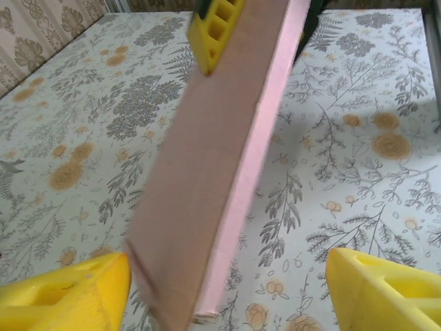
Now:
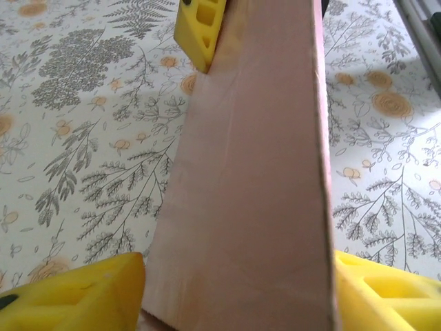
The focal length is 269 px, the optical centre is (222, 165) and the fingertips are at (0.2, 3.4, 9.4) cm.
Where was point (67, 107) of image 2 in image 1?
[127, 138]
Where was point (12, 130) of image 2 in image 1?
[91, 154]
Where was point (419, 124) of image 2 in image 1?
[414, 166]
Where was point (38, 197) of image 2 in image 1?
[101, 203]
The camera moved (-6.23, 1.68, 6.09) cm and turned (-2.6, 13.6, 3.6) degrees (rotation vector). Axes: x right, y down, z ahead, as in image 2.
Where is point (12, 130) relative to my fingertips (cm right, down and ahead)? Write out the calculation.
Same point in image 1: (91, 154)
Lens distortion: small
Without the rotation = (91, 154) rotated by (2.6, -13.6, -3.6) degrees = (-2, 151)
Disparity in y = 151 - 130 = 21 px
Pixels from centre = 151 - 165 = -14 px
Depth = (focal length * move down - pixels from centre * move ahead) / disparity = (269 * 1.68 - (-14) * 6.09) / 21 = (451.92 - (-85.26)) / 21 = 537.18 / 21 = 25.6 cm
Right of the camera ≈ -20.3 cm
Down from the camera ≈ -3.4 cm
Offset = (right, down, depth) - fingertips = (-20.3, -3.4, 25.6) - (0.2, 3.4, 9.4) = (-20.5, -6.8, 16.2) cm
Is that point where the fingertips would close? no
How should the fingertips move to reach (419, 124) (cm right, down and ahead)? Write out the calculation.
Same point in image 1: (414, 166)
Lens distortion: small
Without the rotation = (414, 166) rotated by (2.6, -13.6, -3.6) degrees = (330, 146)
Disparity in x = 330 - 419 = -89 px
Pixels from centre = 330 - 222 = 108 px
Depth = (focal length * move right - pixels from centre * move ahead) / disparity = (269 * (-6.23) - 108 * 6.09) / (-89) = (-1675.87 - 657.72) / (-89) = -2333.59 / (-89) = 26.2 cm
Right of the camera ≈ 19.4 cm
Down from the camera ≈ -4.1 cm
Offset = (right, down, depth) - fingertips = (19.4, -4.1, 26.2) - (0.2, 3.4, 9.4) = (19.2, -7.5, 16.8) cm
Is that point where the fingertips would close? no
